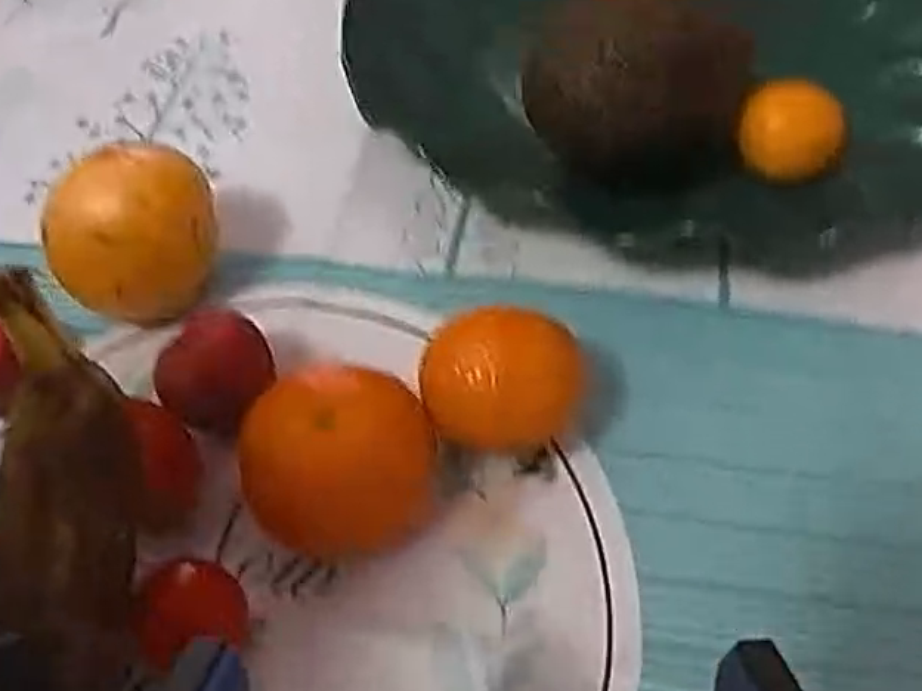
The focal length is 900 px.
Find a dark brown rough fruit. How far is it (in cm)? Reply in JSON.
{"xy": [637, 78], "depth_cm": 23.6}
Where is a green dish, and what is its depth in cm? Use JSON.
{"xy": [441, 31], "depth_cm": 32.0}
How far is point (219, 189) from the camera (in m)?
0.30
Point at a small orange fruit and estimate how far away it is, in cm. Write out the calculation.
Position in the image: (497, 371)
Edges: (420, 380), (585, 380)
Span in pixels = 585 - 420 = 165 px
Real span ≈ 3.8 cm
Distance = focal length * real span / span in pixels = 900 * 3.8 / 165 = 20.7 cm
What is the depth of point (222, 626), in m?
0.20
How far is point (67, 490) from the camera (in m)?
0.17
